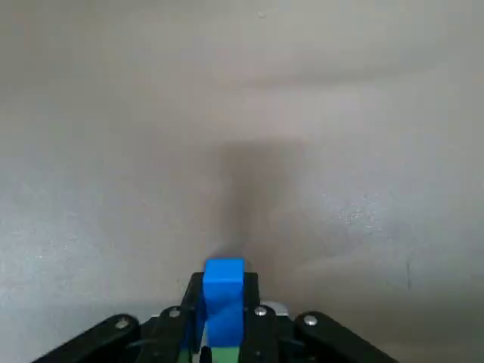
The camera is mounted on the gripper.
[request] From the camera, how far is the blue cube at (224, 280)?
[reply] 0.13 meters
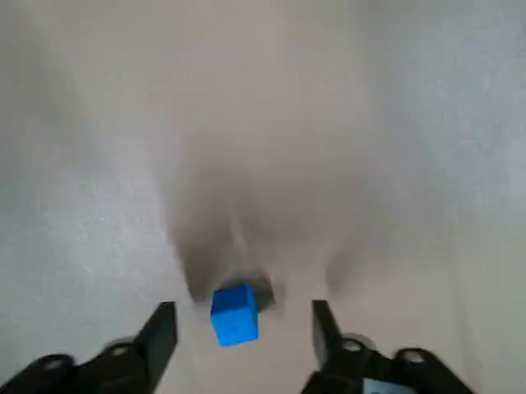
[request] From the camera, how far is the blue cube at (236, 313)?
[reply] 0.15 meters
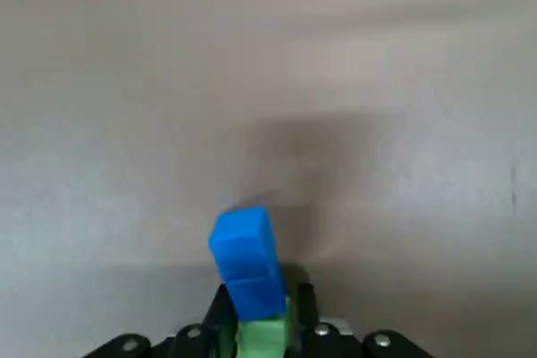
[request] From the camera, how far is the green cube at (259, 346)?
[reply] 0.13 meters
